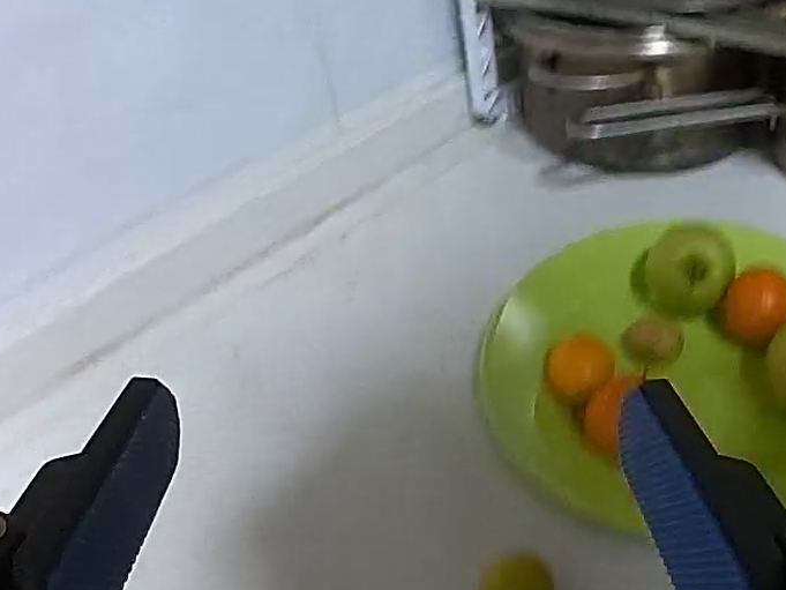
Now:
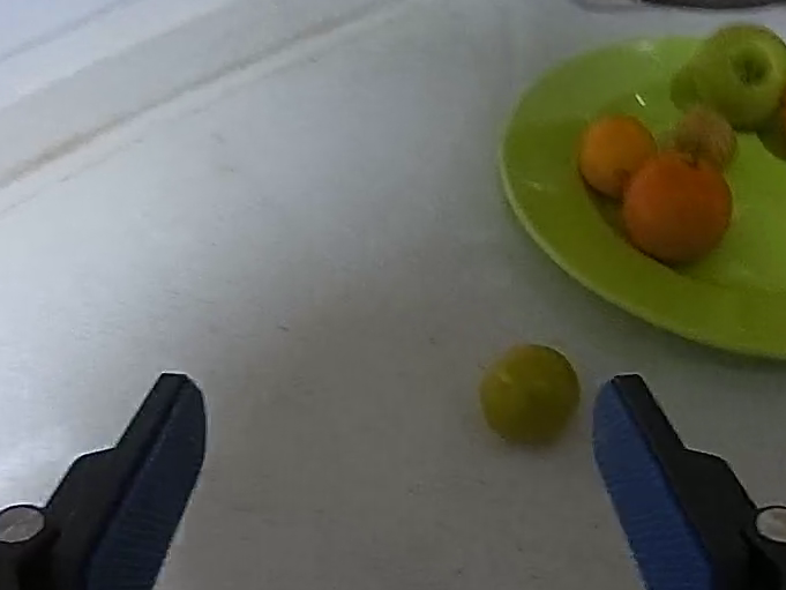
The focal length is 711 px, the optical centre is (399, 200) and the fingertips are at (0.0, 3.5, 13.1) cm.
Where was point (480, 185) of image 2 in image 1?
[461, 387]
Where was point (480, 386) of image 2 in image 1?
[476, 584]
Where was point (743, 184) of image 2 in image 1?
[692, 370]
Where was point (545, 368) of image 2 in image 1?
[527, 568]
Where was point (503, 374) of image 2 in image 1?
[493, 575]
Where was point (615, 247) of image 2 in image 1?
[580, 459]
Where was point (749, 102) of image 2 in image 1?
[694, 300]
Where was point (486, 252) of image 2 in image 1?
[471, 456]
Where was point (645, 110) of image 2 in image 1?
[603, 321]
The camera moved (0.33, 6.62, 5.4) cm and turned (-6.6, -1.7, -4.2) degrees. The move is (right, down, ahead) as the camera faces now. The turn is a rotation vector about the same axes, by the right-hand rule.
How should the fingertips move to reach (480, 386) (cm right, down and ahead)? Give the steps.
Match in image 1: (476, 584)
Lens distortion: too large to triangulate
Estimated depth ≈ 20.3 cm
Right of the camera = (x - centre x) · depth / focal length = (480 - 399) · 20.3 / 711 = 2.3 cm
Down from the camera = (y - centre y) · depth / focal length = (386 - 200) · 20.3 / 711 = 5.3 cm
From the fingertips = (right, down, depth) - fingertips = (2.3, 5.3, 20.3) - (0.0, 3.5, 13.1) = (2.3, 1.8, 7.2) cm
Between the fingers? no
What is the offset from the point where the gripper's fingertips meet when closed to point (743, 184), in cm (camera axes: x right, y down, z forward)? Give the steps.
Match in image 1: (692, 370)
Lens distortion: too large to triangulate
Estimated depth ≈ 27.9 cm
Right of the camera ≈ 14.7 cm
Down from the camera ≈ -0.7 cm
From the fingertips = (right, down, depth) - fingertips = (14.7, -0.7, 27.9) - (0.0, 3.5, 13.1) = (14.7, -4.2, 14.8) cm
Between the fingers? no
